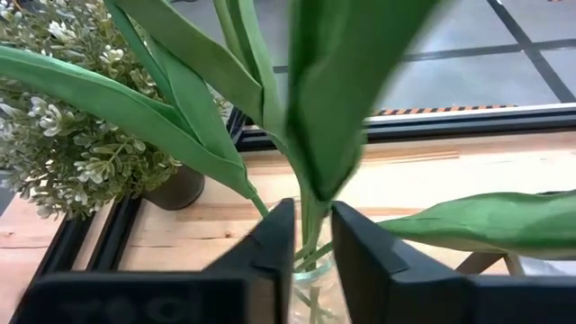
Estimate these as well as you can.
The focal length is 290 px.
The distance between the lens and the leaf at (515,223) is 69 mm.
